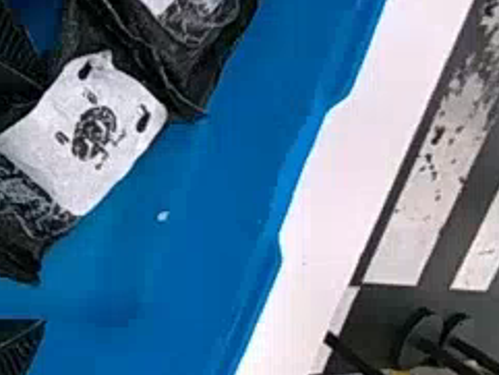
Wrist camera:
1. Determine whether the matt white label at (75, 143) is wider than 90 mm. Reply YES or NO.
NO
